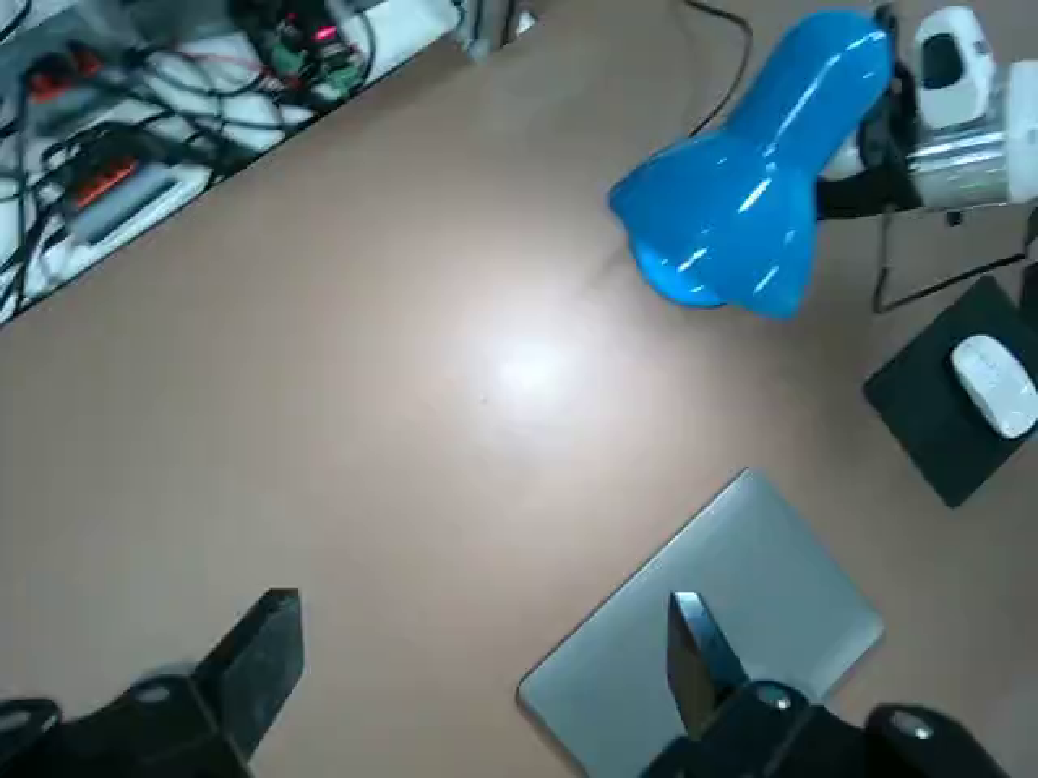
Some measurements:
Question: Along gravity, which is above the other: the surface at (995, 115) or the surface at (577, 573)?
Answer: The surface at (995, 115)

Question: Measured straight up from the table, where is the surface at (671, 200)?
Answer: About 31.2 centimetres

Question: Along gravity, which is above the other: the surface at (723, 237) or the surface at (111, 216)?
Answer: The surface at (723, 237)

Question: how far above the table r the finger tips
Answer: About 41.5 centimetres

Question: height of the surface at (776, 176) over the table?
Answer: About 32.5 centimetres

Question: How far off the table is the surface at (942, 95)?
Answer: About 23.7 centimetres

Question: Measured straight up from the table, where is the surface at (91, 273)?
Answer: About 0.0 centimetres

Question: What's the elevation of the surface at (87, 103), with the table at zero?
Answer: About 1.6 centimetres

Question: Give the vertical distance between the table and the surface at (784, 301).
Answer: About 31.2 centimetres

